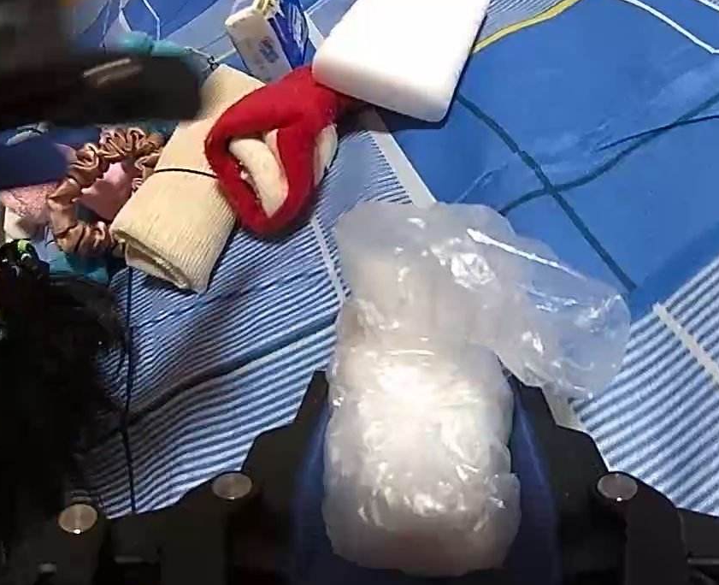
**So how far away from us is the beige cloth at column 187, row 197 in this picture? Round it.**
Approximately 0.21 meters.

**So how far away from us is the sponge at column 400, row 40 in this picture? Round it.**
Approximately 0.21 meters.

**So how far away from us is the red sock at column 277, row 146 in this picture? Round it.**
Approximately 0.19 meters.

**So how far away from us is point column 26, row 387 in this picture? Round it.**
Approximately 0.19 meters.

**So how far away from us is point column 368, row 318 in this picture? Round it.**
Approximately 0.12 meters.

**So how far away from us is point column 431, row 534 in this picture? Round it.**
Approximately 0.09 meters.

